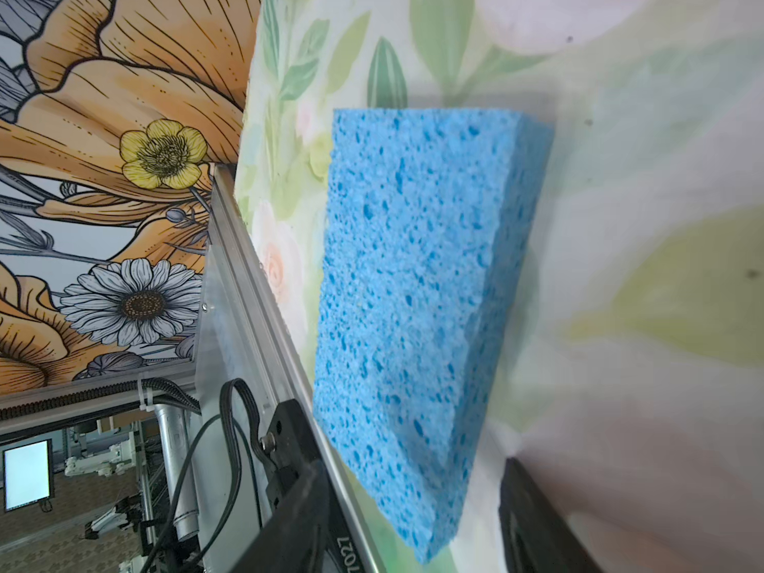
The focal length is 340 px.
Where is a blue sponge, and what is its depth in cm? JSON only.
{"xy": [435, 180], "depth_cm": 8.9}
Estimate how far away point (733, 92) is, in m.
0.058
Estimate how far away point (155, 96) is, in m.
0.251
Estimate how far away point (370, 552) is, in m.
0.159
